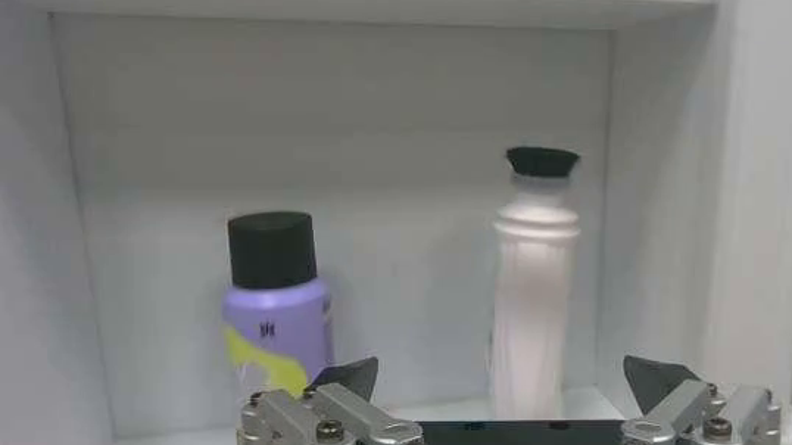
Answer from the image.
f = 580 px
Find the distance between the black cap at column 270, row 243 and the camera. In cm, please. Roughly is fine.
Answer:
About 23 centimetres.
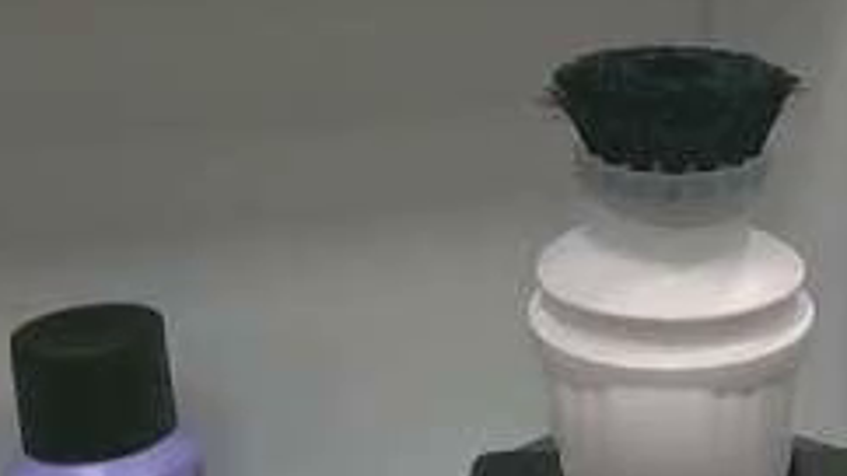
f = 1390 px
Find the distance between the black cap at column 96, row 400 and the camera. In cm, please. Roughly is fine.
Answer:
About 31 centimetres.
